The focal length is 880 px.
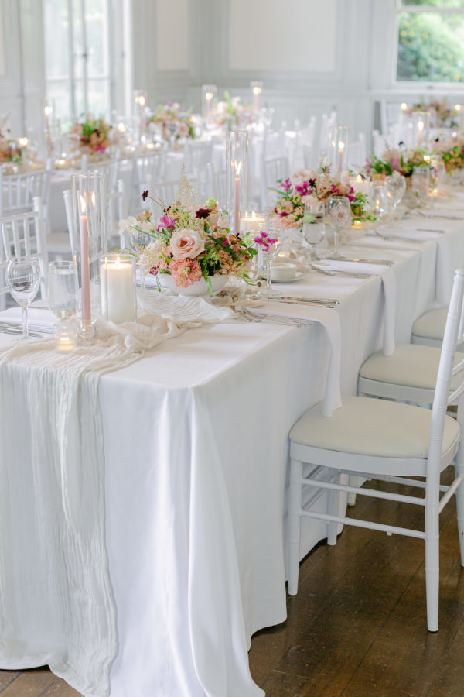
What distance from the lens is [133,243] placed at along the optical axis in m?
2.65

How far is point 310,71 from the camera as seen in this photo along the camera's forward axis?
36.7ft

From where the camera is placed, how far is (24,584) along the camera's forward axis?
7.32 feet

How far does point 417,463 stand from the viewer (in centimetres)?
241

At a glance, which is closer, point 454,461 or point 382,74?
point 454,461

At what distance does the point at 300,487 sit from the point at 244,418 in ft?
1.49

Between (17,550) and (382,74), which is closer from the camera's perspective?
(17,550)

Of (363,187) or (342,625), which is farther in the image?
(363,187)

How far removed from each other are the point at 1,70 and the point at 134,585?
6880 millimetres

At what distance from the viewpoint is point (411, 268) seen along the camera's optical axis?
11.5 feet

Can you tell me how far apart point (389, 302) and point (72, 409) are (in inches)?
57.1

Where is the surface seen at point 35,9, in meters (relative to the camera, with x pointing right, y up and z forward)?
(-1.84, 3.16, 8.23)

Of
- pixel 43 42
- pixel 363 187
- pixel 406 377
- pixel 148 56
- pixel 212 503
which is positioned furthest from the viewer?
pixel 148 56

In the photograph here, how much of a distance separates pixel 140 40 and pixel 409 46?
131 inches

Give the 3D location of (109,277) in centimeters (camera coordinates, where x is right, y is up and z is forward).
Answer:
(-31, 18, 226)

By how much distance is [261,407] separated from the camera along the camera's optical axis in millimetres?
2262

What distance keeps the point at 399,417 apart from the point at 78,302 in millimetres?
992

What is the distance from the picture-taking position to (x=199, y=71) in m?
11.6

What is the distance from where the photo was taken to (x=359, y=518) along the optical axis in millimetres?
3180

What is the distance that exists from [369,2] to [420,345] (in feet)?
27.3

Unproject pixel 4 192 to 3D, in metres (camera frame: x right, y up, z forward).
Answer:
(-1.41, 0.96, 5.44)

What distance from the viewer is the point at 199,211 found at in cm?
250

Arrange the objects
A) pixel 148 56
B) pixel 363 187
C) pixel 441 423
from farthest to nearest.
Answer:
1. pixel 148 56
2. pixel 363 187
3. pixel 441 423
